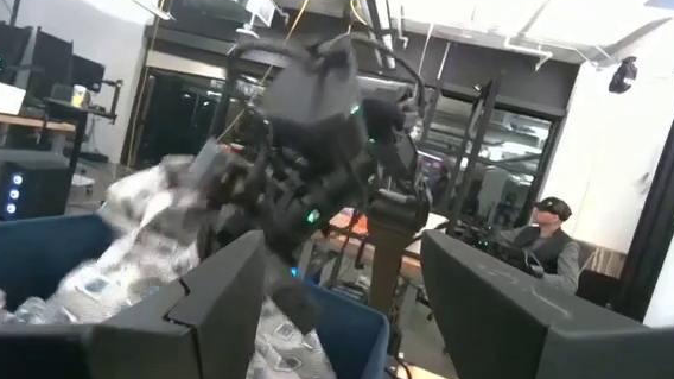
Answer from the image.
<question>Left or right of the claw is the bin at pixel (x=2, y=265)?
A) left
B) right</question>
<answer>A</answer>
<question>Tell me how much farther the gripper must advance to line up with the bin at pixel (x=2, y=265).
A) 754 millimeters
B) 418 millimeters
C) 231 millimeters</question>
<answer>C</answer>
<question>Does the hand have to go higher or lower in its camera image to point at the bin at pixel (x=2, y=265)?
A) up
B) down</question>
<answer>B</answer>
